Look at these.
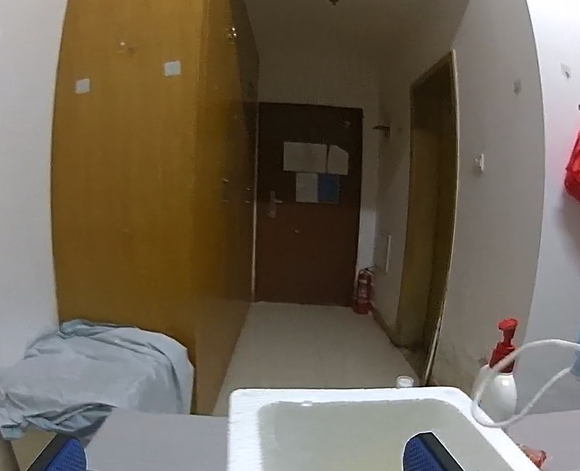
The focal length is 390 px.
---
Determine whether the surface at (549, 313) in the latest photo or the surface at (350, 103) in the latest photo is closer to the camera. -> The surface at (549, 313) in the latest photo
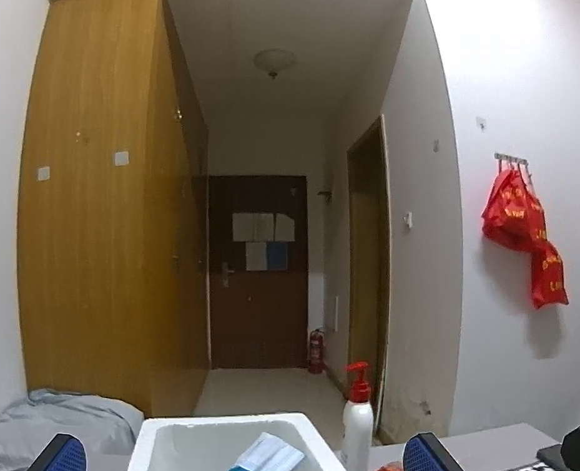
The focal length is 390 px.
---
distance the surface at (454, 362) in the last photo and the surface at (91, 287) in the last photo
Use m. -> 1.53 m
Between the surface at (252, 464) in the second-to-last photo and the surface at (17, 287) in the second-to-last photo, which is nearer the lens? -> The surface at (252, 464) in the second-to-last photo
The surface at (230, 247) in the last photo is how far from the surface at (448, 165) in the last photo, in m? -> 2.76 m
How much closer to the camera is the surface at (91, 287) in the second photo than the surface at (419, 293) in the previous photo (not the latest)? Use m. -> 1.40 m
